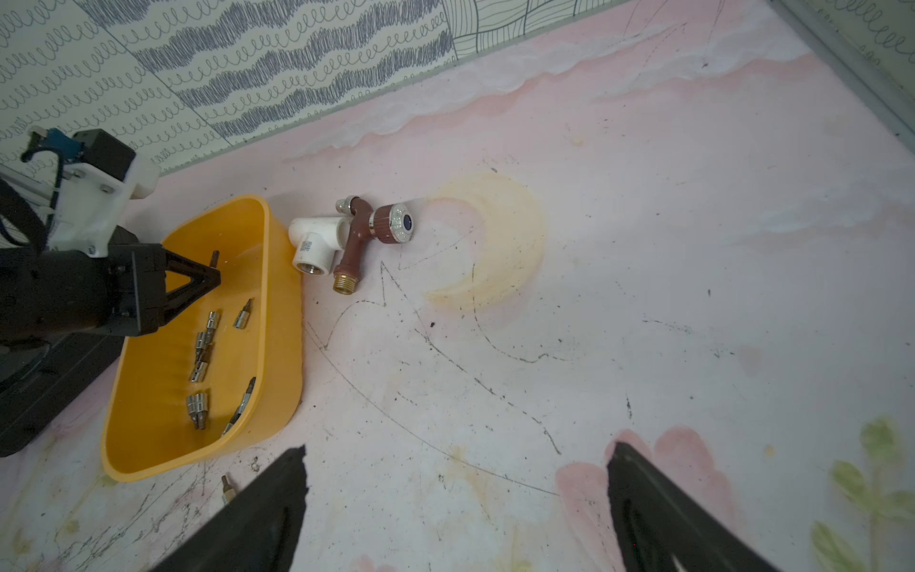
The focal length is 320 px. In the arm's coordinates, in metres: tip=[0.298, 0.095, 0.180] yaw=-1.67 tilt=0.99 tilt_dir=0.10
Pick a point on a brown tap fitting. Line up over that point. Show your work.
Brown tap fitting: at (386, 223)
Going straight down, the gripper lands at: (517, 465)
Error right in the picture ≈ -0.107 m
Error up in the picture ≈ 0.194 m
Picture right, in the arm's axes = (cos(yaw), sin(yaw)) = (cos(-1.67), sin(-1.67)) = (-0.099, -0.995)
Picture up, in the arm's axes = (-sin(yaw), cos(yaw)) = (0.995, -0.099)
Move = error right × picture right + error up × picture up = -0.107 × (-0.099, -0.995) + 0.194 × (0.995, -0.099) = (0.204, 0.087) m
Target = tip + move = (0.298, 0.095) + (0.204, 0.087) = (0.502, 0.182) m
Length of the move = √(0.204² + 0.087²) = 0.222 m
Lined up before moving (within 0.02 m)? 0.222 ≥ 0.02, so no
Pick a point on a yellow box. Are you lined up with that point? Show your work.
Yellow box: at (150, 437)
Going straight down, the gripper lands at: (517, 465)
Error right in the picture ≈ -0.332 m
Error up in the picture ≈ 0.016 m
Picture right, in the arm's axes = (cos(yaw), sin(yaw)) = (cos(-1.67), sin(-1.67)) = (-0.099, -0.995)
Picture up, in the arm's axes = (-sin(yaw), cos(yaw)) = (0.995, -0.099)
Move = error right × picture right + error up × picture up = -0.332 × (-0.099, -0.995) + 0.016 × (0.995, -0.099) = (0.049, 0.329) m
Target = tip + move = (0.298, 0.095) + (0.049, 0.329) = (0.347, 0.424) m
Length of the move = √(0.049² + 0.329²) = 0.333 m
Lined up (within 0.02 m)? 0.333 ≥ 0.02, so no
